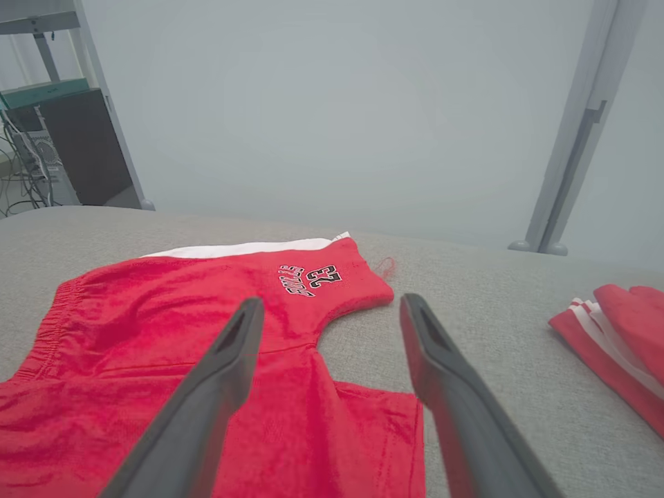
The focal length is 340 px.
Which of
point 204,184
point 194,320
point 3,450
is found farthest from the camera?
point 204,184

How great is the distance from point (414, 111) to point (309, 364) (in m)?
0.558

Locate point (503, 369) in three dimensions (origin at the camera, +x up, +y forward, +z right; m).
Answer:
(-0.093, 0.256, 0.132)

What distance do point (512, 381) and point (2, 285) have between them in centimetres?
52.4

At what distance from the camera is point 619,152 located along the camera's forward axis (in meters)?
0.589

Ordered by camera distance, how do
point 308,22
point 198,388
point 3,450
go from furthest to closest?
point 308,22 > point 3,450 > point 198,388

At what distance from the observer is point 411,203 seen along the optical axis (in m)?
0.729

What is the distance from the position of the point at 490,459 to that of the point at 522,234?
0.724 metres

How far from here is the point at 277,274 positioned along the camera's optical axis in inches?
13.44

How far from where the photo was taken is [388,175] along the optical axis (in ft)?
2.360

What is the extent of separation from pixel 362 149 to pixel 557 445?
610 mm

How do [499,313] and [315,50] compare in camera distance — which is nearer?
[499,313]

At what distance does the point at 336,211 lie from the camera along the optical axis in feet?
2.592

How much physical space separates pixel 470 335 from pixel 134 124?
0.906 meters

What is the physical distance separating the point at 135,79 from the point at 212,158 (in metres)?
0.239

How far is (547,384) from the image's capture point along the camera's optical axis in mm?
241

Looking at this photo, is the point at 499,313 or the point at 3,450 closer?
the point at 3,450

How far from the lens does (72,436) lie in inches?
7.70

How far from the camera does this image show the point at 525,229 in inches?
26.89

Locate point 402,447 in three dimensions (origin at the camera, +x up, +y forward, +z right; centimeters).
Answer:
(-12.1, 20.0, 4.3)

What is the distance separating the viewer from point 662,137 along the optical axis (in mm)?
561

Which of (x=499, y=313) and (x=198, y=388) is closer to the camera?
(x=198, y=388)

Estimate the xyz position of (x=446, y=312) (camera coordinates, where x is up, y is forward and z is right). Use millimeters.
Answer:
(-60, 320, 108)
